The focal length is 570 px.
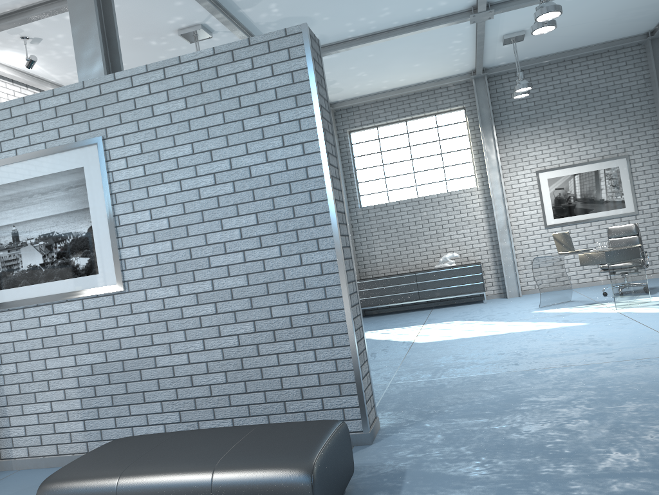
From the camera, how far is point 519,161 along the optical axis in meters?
10.0

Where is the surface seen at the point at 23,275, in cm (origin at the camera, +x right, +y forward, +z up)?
(-207, 386, -19)

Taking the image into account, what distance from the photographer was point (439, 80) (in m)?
10.1

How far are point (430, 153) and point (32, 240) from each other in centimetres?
797

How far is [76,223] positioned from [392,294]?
696 centimetres

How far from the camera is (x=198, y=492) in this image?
227 centimetres

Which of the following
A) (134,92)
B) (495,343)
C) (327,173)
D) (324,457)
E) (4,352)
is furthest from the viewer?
(495,343)

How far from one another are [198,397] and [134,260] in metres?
0.96

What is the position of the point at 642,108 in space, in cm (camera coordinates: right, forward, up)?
(524, 955, 232)

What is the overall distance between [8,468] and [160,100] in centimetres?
271

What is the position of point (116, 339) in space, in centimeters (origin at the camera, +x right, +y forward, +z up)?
(-139, 372, -60)

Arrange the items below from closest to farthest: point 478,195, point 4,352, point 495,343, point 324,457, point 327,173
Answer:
point 324,457 < point 327,173 < point 4,352 < point 495,343 < point 478,195

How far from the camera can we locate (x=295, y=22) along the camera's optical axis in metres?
6.88

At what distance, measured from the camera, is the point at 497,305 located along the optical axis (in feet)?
29.7

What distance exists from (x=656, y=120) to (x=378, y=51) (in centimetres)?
493

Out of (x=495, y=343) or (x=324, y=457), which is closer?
(x=324, y=457)

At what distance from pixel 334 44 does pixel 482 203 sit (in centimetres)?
412

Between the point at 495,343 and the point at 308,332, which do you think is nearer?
the point at 308,332

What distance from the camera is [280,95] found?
11.2ft

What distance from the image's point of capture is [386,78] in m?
9.62

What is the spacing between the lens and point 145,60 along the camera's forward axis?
7348 millimetres

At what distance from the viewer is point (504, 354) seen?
527 centimetres

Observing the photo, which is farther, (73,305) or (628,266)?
(628,266)
